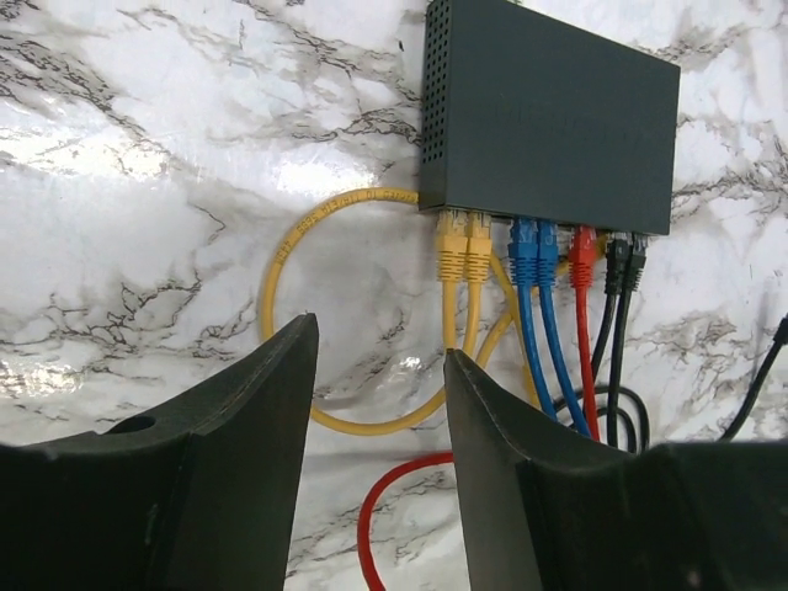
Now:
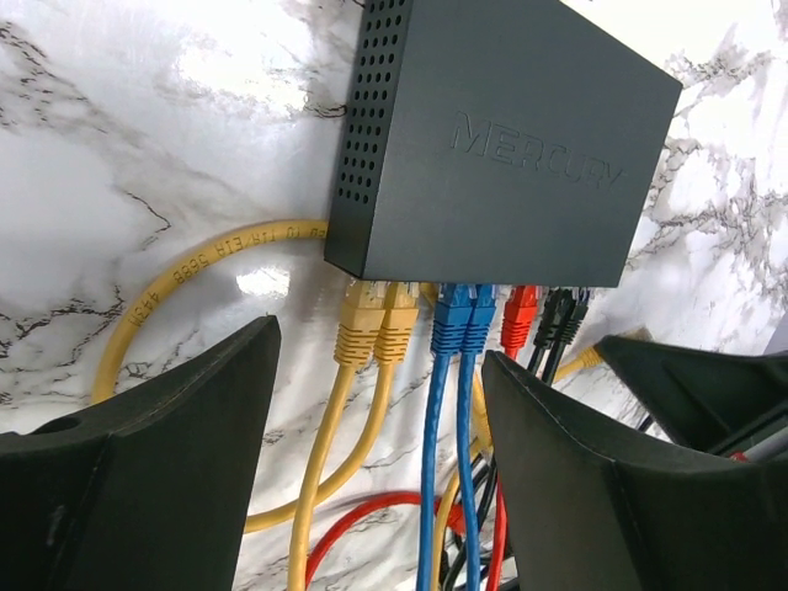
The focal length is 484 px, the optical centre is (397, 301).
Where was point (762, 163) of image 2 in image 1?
[782, 123]
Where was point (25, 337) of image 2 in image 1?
[143, 307]
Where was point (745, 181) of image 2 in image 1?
[767, 144]
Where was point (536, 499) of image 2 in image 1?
on the gripper
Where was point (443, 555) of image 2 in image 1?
hidden
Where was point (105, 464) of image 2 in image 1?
on the gripper
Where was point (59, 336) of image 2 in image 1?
[164, 306]
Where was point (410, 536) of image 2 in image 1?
hidden
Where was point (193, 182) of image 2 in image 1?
[237, 195]
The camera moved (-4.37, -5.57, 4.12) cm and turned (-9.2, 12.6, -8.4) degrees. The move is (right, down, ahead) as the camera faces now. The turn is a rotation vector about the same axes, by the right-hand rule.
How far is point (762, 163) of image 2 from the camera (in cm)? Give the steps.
In image 1: (782, 123)
Lens distortion: small
Without the rotation = (782, 123) rotated by (9.2, -12.6, 8.4) degrees = (673, 109)
Parallax in x = 673 - 762 = -89 px
Pixels from centre = 673 - 397 = 276 px
Depth = (focal length × move right - pixels from centre × move ahead) / parallax = (484 × (-4.37) - 276 × 4.12) / (-89) = (-2115.08 - 1137.12) / (-89) = -3252.2 / (-89) = 36.5 cm
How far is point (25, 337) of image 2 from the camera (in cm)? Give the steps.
In image 1: (143, 307)
Lens distortion: small
Without the rotation = (143, 307) rotated by (9.2, -12.6, 8.4) degrees = (-11, 170)
Parallax in y = 170 - 337 = -167 px
Pixels from centre = 170 - 301 = -131 px
Depth = (focal length × move down - pixels from centre × move ahead) / parallax = (484 × (-5.57) - (-131) × 4.12) / (-167) = (-2695.88 - (-539.72)) / (-167) = -2156.16 / (-167) = 12.9 cm
